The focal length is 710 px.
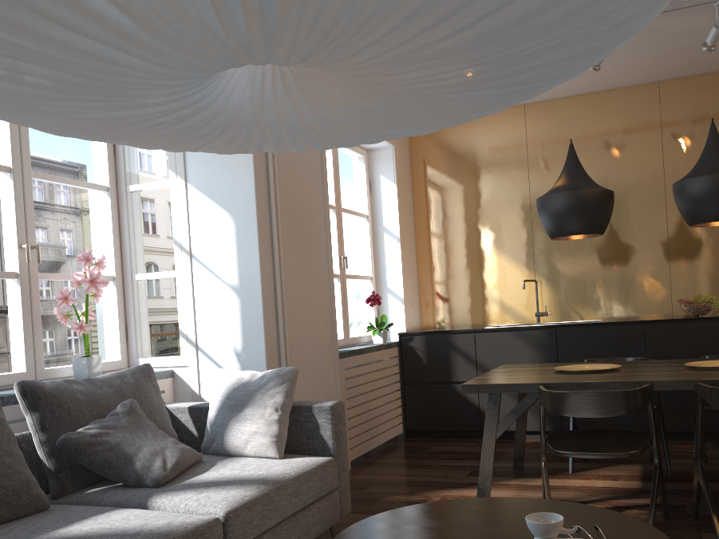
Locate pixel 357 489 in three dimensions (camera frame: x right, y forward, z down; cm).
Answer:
(-1, 421, 134)

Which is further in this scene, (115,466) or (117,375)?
(117,375)

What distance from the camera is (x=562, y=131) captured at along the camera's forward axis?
6.09 m

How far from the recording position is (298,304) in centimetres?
429

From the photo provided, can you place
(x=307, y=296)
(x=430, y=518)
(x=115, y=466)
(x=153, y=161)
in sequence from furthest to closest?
(x=153, y=161), (x=307, y=296), (x=115, y=466), (x=430, y=518)

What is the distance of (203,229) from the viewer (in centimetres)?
405

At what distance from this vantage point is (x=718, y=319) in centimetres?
496

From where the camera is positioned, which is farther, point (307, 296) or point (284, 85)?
point (307, 296)

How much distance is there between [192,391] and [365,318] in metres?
20.3

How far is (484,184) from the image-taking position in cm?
632

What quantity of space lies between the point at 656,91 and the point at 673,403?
2.54m

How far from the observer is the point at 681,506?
136 inches

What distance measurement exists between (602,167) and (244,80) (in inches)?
203

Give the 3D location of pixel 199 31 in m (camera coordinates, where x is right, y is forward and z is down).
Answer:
(-0.21, 0.94, -0.31)

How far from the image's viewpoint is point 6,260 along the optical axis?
30048mm

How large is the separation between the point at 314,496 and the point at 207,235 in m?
1.70

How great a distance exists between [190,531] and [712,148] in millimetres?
3075

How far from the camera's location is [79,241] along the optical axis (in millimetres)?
55752

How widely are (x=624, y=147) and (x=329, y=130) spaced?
5.01 meters

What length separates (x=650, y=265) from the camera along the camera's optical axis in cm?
577

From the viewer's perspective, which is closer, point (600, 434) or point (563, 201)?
point (600, 434)

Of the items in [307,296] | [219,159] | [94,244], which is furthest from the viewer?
[94,244]

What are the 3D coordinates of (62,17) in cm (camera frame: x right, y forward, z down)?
(-37, 90, -31)
